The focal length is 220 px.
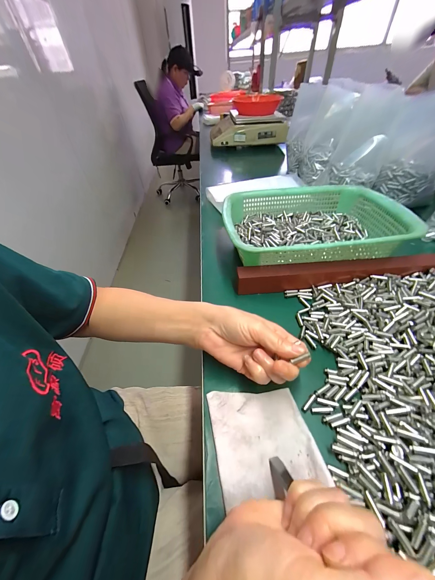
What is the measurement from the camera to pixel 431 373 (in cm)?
24.6

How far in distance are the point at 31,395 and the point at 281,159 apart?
113.9cm

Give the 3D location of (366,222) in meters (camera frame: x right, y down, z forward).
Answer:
(0.295, -0.133, 0.435)

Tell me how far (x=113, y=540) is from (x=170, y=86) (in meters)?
2.484

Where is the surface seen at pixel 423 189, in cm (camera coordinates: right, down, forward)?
(45.8, -22.4, 48.8)

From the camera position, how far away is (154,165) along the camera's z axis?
2.274 m

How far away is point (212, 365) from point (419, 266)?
0.349 m

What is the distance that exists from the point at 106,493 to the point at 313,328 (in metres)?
0.311

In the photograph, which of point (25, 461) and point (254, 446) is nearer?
point (25, 461)

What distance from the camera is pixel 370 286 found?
33.0 centimetres

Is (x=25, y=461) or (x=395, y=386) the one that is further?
(x=395, y=386)

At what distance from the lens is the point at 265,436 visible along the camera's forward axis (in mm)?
213

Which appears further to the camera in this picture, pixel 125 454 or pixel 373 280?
pixel 373 280

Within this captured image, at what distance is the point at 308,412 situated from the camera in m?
0.229

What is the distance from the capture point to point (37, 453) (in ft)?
0.539

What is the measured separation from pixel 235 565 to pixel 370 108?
2.486ft

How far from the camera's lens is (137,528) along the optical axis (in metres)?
0.272

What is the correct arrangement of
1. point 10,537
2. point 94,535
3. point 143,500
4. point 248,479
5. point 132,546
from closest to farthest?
point 10,537 → point 248,479 → point 94,535 → point 132,546 → point 143,500

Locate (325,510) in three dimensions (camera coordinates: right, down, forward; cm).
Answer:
(6.1, 12.4, 12.3)

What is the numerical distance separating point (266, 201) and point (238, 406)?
0.404 metres

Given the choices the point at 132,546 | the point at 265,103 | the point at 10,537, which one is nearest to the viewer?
the point at 10,537

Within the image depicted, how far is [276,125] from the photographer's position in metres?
0.928

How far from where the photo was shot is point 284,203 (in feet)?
1.573
